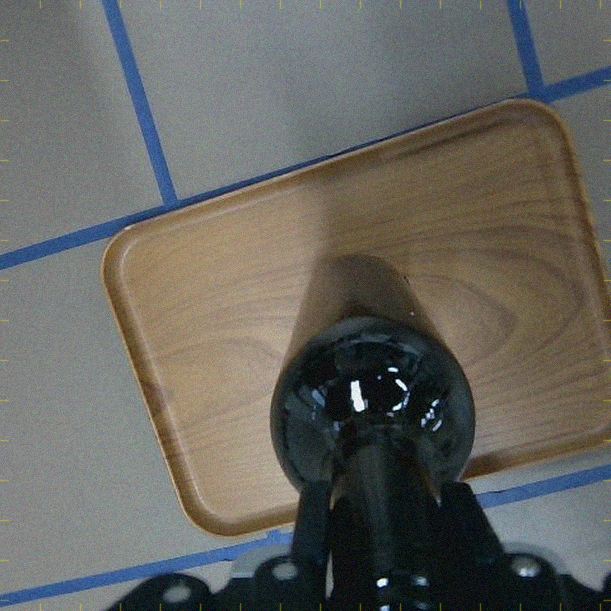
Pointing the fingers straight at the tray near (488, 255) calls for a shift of 8 cm right and 7 cm up.
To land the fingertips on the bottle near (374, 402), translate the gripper 0 cm left, 2 cm up and 3 cm forward.
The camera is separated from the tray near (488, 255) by 37 cm.
